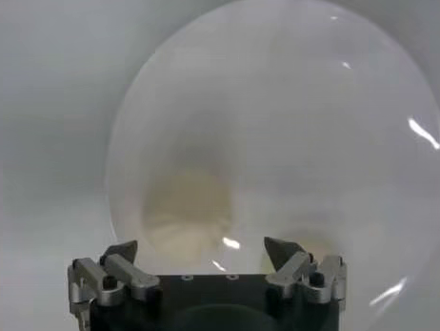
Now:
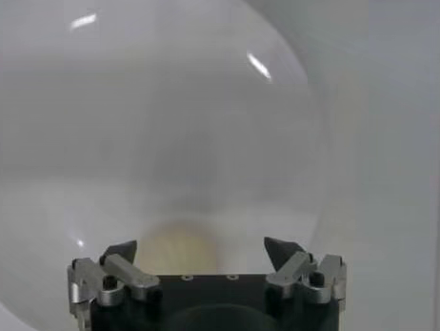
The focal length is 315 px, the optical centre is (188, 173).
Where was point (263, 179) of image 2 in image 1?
[383, 192]
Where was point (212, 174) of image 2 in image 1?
[334, 188]
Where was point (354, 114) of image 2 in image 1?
out of view
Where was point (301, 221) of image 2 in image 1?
[420, 232]
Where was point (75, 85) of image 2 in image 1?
[212, 111]
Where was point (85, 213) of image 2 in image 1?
[219, 226]
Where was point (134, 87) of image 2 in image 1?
[263, 109]
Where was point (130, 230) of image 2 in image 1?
[259, 241]
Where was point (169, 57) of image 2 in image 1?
[295, 80]
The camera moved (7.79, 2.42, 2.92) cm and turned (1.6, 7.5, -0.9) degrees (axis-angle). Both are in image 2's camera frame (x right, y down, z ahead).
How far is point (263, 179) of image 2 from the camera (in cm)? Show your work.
Match in image 1: (383, 192)
Lens distortion: small
Without the rotation = (383, 192) rotated by (-1.6, -7.5, 0.9) degrees = (330, 202)
Shift in x = 330 - 263 = 67 px
Pixels from centre = 330 - 188 = 142 px
Depth = (focal length × move right - pixels from centre × move ahead) / shift = (315 × 7.79 - 142 × 2.92) / 67 = (2453.85 - 414.64) / 67 = 2039.21 / 67 = 30.4 cm
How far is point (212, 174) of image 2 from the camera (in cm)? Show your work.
Match in image 1: (334, 188)
Lens distortion: small
Without the rotation = (334, 188) rotated by (-1.6, -7.5, 0.9) degrees = (286, 198)
Shift in x = 286 - 212 = 74 px
Pixels from centre = 286 - 188 = 98 px
Depth = (focal length × move right - pixels from centre × move ahead) / shift = (315 × 7.79 - 98 × 2.92) / 74 = (2453.85 - 286.16) / 74 = 2167.69 / 74 = 29.3 cm
